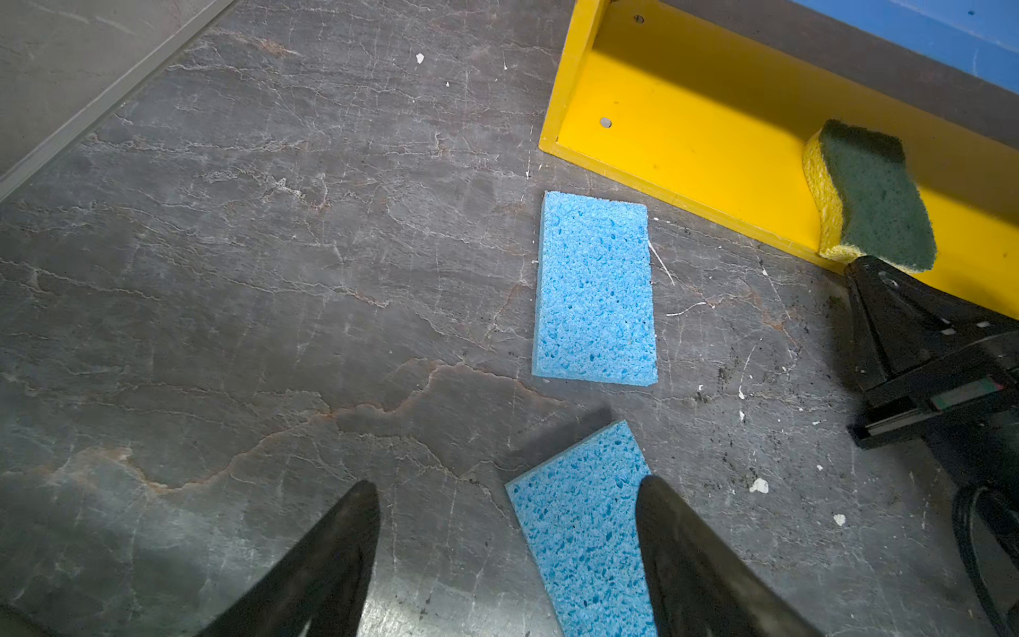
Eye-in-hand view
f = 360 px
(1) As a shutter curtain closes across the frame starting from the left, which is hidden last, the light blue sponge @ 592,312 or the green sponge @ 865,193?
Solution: the green sponge
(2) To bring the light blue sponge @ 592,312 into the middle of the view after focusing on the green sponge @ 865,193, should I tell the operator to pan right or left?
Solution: left
